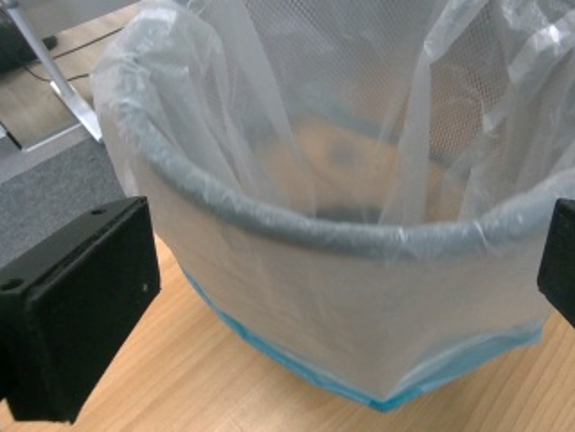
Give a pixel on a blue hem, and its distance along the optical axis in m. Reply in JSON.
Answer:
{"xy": [446, 373], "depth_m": 0.209}

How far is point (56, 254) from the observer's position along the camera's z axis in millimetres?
70

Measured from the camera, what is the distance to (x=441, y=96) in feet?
0.919

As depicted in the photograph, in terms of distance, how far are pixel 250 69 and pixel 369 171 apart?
154 mm

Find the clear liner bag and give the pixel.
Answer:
(374, 180)

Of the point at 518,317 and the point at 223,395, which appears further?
the point at 223,395

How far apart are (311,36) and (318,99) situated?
0.049m

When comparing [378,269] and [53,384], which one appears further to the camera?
[378,269]

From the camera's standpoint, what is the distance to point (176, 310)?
404 mm

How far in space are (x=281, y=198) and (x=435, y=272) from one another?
0.250 m

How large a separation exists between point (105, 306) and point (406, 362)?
0.505 feet

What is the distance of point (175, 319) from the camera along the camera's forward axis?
39.8cm

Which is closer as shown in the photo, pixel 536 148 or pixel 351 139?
pixel 536 148

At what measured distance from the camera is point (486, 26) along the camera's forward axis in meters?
0.231

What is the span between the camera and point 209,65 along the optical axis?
0.230m

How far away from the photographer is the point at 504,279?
5.13 inches

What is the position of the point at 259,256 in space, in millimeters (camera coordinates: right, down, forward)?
(-9, 14, 132)

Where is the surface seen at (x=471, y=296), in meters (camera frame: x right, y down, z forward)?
(0.067, 0.029, 0.135)

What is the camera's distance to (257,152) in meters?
0.314
